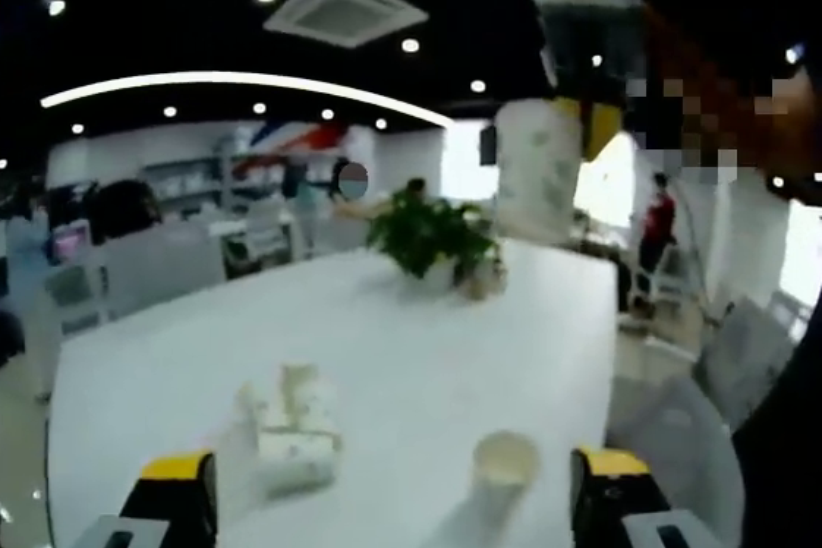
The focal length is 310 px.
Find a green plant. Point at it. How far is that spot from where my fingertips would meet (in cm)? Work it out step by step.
Where the fingertips would meet: pixel (380, 442), depth ≈ 12.4 cm
Green plant: pixel (419, 232), depth ≈ 80.2 cm
Ahead = object depth − fingertip depth = 80.2 − 12.4 = 67.8 cm
Right of the fingertips ≈ 9.1 cm
Down from the fingertips ≈ -28.7 cm
Total distance = √(ahead² + right² + down²) = √(67.8² + 9.1² + (-28.7)²) = 74.2 cm
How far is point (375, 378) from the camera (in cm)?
53.9
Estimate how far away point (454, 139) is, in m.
5.21
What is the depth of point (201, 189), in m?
3.95
